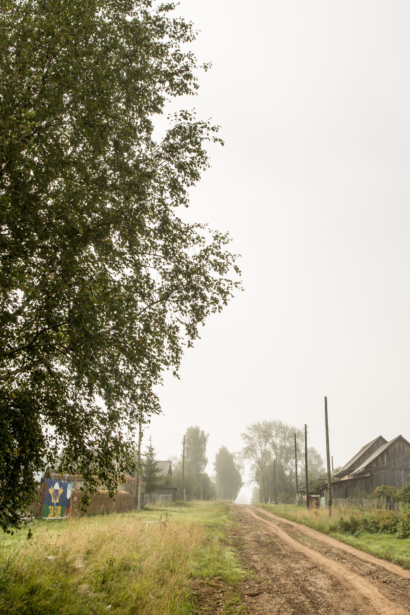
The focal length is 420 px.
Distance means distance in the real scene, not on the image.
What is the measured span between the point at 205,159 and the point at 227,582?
9.80 metres

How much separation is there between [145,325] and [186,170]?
3.97 metres

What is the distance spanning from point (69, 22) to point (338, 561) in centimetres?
1491

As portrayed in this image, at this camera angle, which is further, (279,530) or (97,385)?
(279,530)

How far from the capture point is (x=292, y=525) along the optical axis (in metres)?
25.0

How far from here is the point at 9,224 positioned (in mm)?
5618

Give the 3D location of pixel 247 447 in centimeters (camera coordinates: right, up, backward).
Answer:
(791, -2606, -7888)

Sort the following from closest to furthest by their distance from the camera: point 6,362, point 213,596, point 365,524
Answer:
1. point 6,362
2. point 213,596
3. point 365,524

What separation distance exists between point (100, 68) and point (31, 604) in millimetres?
8222

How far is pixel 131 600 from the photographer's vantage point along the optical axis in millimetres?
6899

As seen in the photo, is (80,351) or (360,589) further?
(360,589)

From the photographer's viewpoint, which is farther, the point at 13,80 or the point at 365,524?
the point at 365,524

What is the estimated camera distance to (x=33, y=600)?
5.93 metres

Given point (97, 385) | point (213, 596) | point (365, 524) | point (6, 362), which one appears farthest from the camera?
point (365, 524)

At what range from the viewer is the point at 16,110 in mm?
5665

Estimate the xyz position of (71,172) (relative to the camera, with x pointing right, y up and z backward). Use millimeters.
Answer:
(-2124, 2160, -6545)

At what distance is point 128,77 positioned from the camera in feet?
28.5

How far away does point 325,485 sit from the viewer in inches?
1833

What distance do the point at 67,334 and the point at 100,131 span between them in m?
3.97

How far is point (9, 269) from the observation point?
517 centimetres

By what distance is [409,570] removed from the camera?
11.3m

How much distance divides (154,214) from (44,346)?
13.3 ft

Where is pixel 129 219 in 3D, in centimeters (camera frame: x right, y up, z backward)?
(-139, 162, -758)
